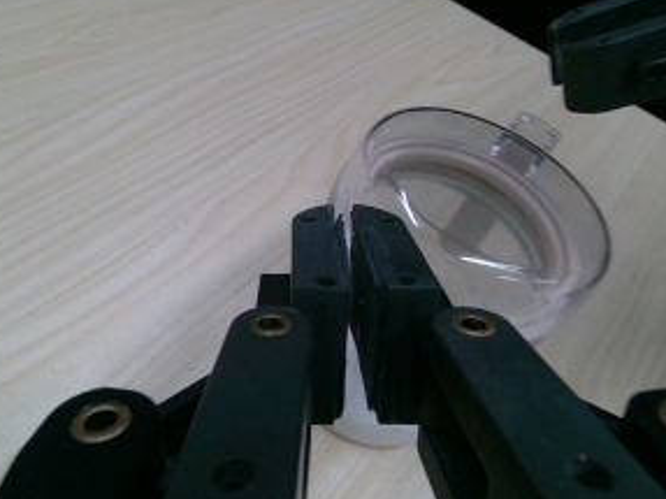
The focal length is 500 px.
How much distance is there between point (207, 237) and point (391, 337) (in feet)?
0.578

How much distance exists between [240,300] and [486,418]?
0.177 m

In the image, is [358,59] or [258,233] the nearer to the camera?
[258,233]

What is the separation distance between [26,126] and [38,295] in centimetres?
10.8

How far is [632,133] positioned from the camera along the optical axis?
412 millimetres

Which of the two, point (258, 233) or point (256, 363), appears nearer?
point (256, 363)

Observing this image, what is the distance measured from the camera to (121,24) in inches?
13.14

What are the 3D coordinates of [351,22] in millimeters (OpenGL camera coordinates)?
(15, 188, -415)

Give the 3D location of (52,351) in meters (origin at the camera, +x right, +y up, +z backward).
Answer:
(-0.109, -0.040, -0.188)

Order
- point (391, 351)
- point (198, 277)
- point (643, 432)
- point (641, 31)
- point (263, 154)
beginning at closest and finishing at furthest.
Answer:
point (643, 432)
point (391, 351)
point (641, 31)
point (198, 277)
point (263, 154)

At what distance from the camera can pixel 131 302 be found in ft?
0.688

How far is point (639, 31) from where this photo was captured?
14.9 cm

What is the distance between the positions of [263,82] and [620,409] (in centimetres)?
27.6

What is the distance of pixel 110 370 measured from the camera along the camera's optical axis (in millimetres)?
190

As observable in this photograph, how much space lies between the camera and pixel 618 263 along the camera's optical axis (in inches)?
12.11

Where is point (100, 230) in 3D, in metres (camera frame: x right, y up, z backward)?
(-0.108, 0.009, -0.228)

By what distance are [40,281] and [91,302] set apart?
0.024 metres

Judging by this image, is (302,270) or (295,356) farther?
(302,270)

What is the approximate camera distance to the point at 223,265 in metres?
0.234

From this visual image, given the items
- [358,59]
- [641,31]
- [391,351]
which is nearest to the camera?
[391,351]

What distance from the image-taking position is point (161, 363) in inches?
7.77

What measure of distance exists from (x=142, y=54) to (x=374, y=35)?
0.188 metres

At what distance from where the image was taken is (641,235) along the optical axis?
0.331 m
